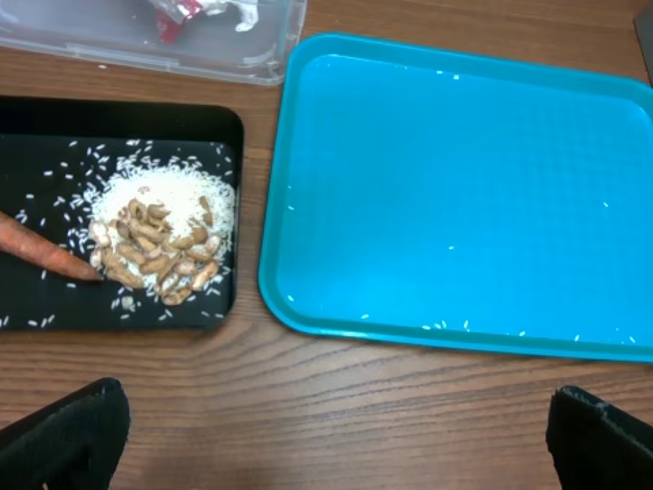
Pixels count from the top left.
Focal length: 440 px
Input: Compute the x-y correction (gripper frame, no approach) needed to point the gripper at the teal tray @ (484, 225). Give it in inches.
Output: right: 5.2 and down: 3.5
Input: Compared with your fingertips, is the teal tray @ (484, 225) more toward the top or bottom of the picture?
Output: top
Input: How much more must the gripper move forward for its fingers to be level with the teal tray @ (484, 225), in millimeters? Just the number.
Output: 301
